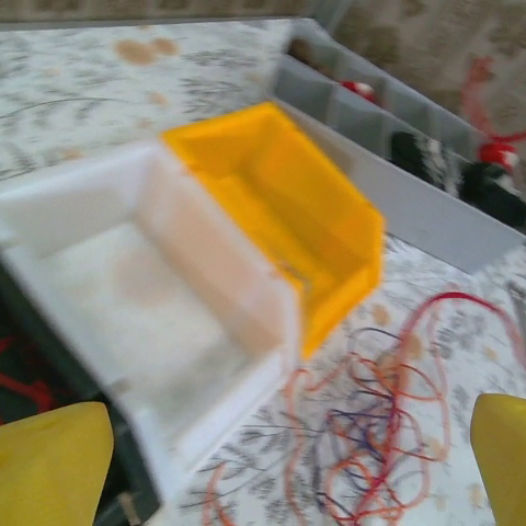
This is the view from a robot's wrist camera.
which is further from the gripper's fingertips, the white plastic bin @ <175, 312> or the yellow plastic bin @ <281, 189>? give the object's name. the yellow plastic bin
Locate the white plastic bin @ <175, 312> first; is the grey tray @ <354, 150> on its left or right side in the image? right
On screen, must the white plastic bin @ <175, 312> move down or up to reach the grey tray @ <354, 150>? up
